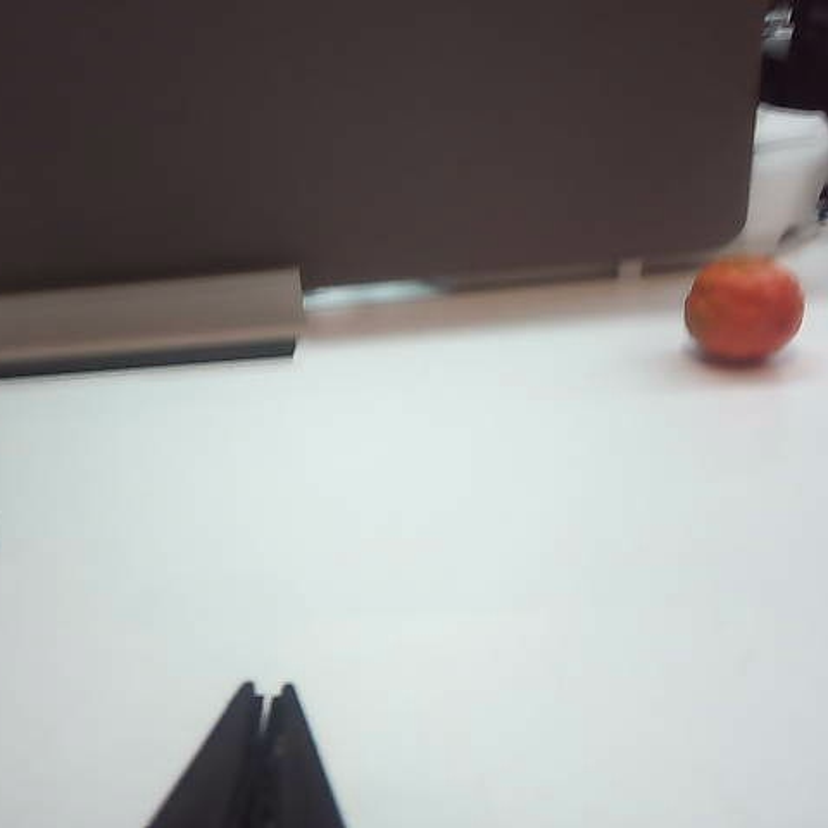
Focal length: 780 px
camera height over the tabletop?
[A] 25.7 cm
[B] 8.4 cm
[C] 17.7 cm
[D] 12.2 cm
A
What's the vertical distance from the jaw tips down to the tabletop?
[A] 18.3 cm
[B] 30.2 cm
A
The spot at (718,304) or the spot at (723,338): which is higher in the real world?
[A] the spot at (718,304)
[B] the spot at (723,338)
A
